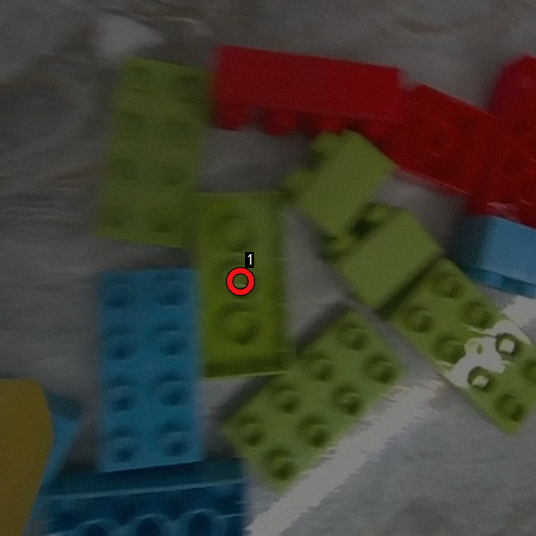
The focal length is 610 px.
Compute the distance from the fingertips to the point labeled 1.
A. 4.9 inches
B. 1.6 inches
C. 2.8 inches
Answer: A.
